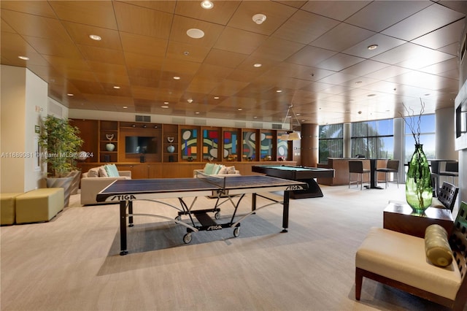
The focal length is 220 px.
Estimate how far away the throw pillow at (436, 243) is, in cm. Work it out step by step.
Opposite edges: (431, 224), (442, 267)
True size ≈ 34.9 cm
Size in the image = √((442 - 431)² + (267 - 224)²) = 44 px
Distance from the camera = focal length · true size / size in the image = 220 · 34.9 / 44 = 174.5 cm
